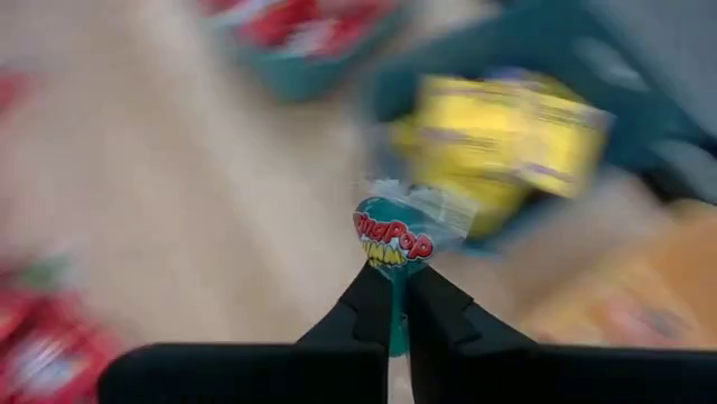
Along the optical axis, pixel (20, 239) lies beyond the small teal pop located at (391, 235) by 17.5 centimeters.
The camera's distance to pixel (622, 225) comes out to 29.7 centimeters.
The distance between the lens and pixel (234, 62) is 32.4 centimeters.
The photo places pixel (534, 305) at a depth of 27.4 centimeters.
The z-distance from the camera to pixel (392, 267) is 9.1 centimeters.
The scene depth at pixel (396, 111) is 28.8 centimeters.
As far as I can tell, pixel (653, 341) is 26.7 centimeters from the camera.
